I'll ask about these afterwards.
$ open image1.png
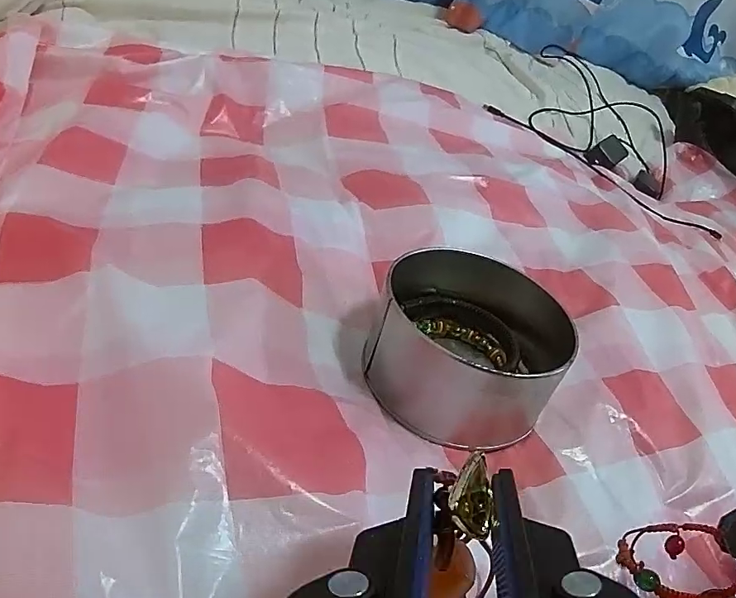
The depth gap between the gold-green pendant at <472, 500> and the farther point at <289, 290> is 5.6 inches.
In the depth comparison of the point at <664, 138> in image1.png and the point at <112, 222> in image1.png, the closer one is the point at <112, 222> in image1.png.
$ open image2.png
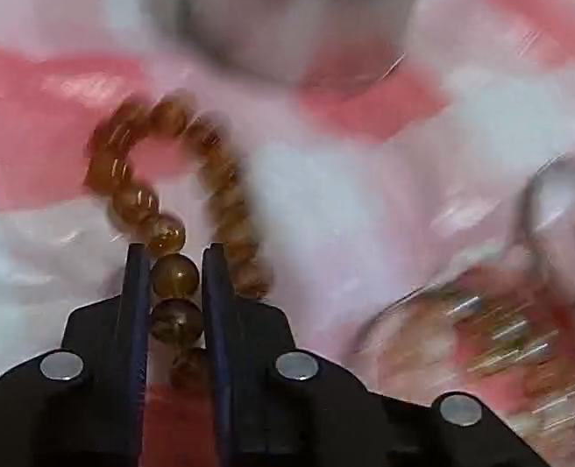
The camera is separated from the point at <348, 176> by 6.6 inches.
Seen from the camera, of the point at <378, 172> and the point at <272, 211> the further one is the point at <378, 172>.
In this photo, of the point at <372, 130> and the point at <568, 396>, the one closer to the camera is the point at <568, 396>.
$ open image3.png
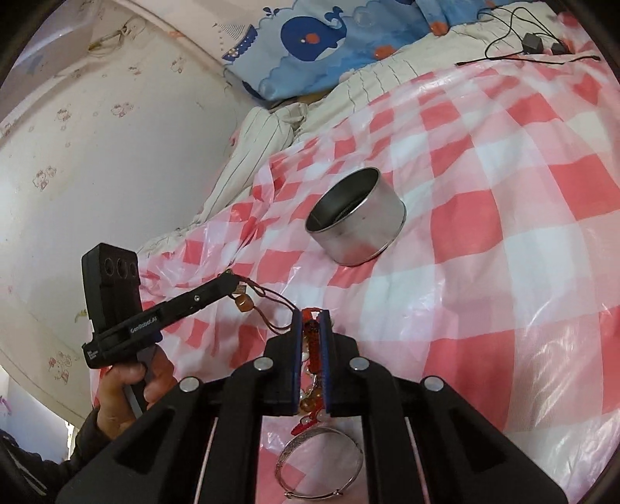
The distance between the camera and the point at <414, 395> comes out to 2.6 inches.
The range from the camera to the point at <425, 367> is 4.6 inches.
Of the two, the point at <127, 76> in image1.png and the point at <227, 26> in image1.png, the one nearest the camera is the point at <127, 76> in image1.png.
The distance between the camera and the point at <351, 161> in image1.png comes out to 15.8 inches.
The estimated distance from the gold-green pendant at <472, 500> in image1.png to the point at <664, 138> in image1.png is 34.9 inches.
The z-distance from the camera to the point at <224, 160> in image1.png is 13.9 inches.
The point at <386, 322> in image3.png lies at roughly 6.2 inches from the camera.
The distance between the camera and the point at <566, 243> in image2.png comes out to 6.8 inches.
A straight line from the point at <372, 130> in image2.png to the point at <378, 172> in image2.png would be 0.8 inches long.
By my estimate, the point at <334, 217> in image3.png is 11.2 inches from the camera.
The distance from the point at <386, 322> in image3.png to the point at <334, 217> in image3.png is 6.3 inches.
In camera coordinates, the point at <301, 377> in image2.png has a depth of 3.2 inches.
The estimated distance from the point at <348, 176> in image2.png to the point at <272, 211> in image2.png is 1.3 inches.
